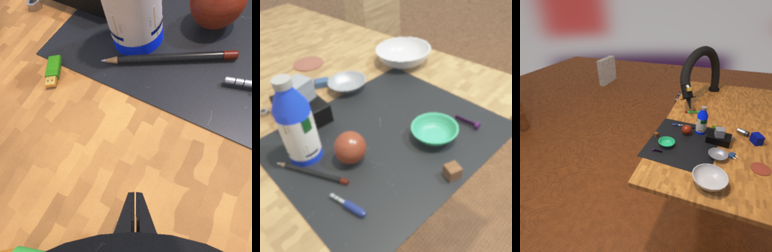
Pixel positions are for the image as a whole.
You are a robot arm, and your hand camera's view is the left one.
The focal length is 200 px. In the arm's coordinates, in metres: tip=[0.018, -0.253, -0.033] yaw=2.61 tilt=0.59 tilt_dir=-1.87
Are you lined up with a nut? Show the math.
Nut: at (34, 4)
Going straight down, the gripper lands at: (146, 207)
Gap right in the picture ≈ -0.159 m
Gap up in the picture ≈ 0.276 m
Picture right, in the arm's axes = (cos(yaw), sin(yaw)) = (cos(2.61), sin(2.61)) = (-0.862, 0.507)
Picture up, in the arm's axes = (-sin(yaw), cos(yaw)) = (-0.507, -0.862)
Move = gap right * picture right + gap up * picture up = -0.159 * (-0.862, 0.507) + 0.276 * (-0.507, -0.862) = (-0.003, -0.319) m
Goal = tip + move = (0.018, -0.253) + (-0.003, -0.319) = (0.015, -0.572) m
Length of the move = sqrt((-0.003)^2 + (-0.319)^2) = 0.319 m
Lined up (within 0.02 m)? 0.319 >= 0.02, so no
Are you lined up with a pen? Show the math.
Pen: at (174, 57)
Going straight down, the gripper lands at: (146, 207)
Gap right in the picture ≈ 0.034 m
Gap up in the picture ≈ 0.145 m
Picture right, in the arm's axes = (cos(yaw), sin(yaw)) = (cos(2.61), sin(2.61)) = (-0.862, 0.507)
Picture up, in the arm's axes = (-sin(yaw), cos(yaw)) = (-0.507, -0.862)
Move = gap right * picture right + gap up * picture up = 0.034 * (-0.862, 0.507) + 0.145 * (-0.507, -0.862) = (-0.103, -0.108) m
Goal = tip + move = (0.018, -0.253) + (-0.103, -0.108) = (-0.085, -0.361) m
Length of the move = sqrt((-0.103)^2 + (-0.108)^2) = 0.149 m
Lined up (within 0.02 m)? 0.149 >= 0.02, so no
